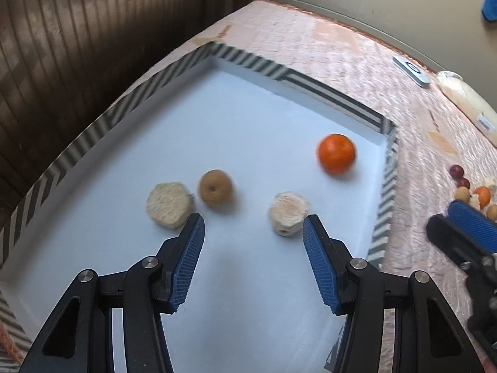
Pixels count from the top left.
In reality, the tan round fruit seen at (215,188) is 2 cm wide.
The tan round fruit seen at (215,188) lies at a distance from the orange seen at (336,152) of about 10 cm.
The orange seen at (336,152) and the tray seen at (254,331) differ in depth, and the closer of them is the tray.
